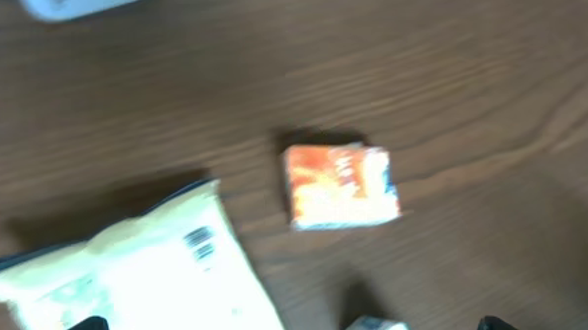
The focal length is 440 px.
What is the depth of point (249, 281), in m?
0.246
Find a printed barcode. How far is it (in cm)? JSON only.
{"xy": [197, 239], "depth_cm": 23.7}
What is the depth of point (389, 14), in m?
0.344
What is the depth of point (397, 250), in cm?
31.7
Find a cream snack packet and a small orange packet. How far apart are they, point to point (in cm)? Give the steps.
Cream snack packet: at (158, 275), depth ≈ 22.3 cm
Small orange packet: at (343, 193), depth ≈ 27.6 cm
Difference in the image plane ≈ 10.9 cm
Depth difference = 27.6 − 22.3 = 5.3 cm
Straight-line distance = √(difference in the image plane² + depth difference²) = √(10.9² + 5.3²) = 12.1 cm
